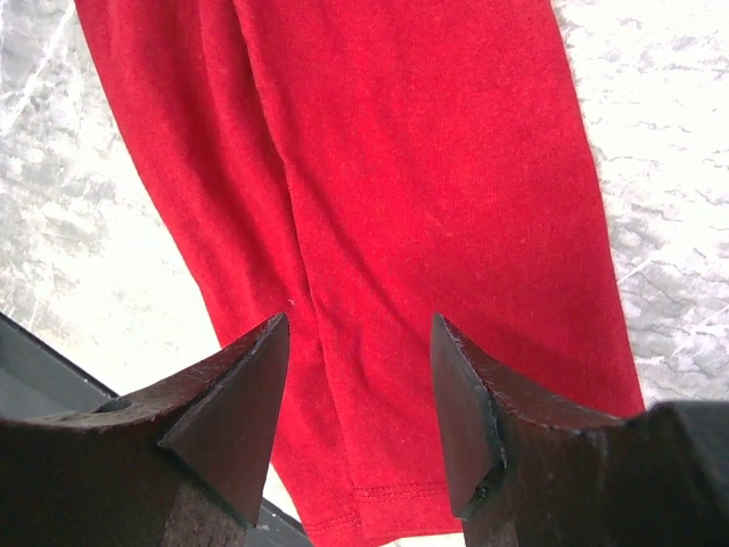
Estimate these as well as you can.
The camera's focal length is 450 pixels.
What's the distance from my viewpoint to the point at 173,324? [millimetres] 263 mm
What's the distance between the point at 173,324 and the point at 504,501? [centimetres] 24.0 cm
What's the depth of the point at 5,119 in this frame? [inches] 10.5 in
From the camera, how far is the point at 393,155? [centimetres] 19.9 cm
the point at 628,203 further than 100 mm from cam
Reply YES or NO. YES
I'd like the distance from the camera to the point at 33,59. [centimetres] 25.3 cm
